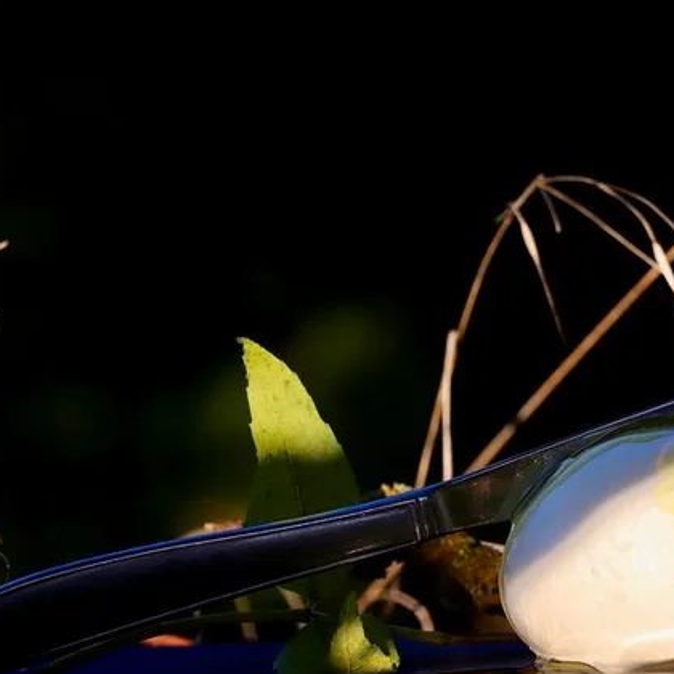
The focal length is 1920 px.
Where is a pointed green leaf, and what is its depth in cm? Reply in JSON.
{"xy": [292, 458], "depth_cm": 39.1}
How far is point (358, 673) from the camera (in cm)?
36.9
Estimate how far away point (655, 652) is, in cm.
35.8
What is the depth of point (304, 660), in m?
0.37
